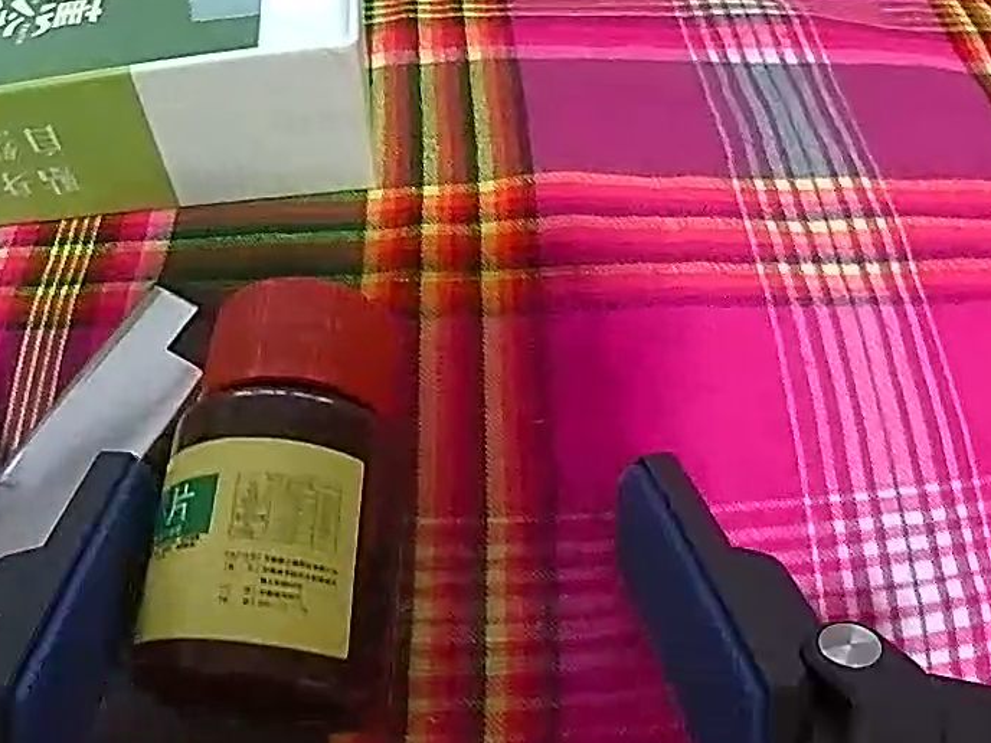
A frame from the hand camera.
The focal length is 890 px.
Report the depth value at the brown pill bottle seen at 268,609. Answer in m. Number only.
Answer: 0.093
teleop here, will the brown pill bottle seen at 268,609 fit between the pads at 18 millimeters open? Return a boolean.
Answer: false
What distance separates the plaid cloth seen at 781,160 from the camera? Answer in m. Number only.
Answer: 0.159
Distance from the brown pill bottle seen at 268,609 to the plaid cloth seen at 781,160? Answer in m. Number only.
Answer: 0.126
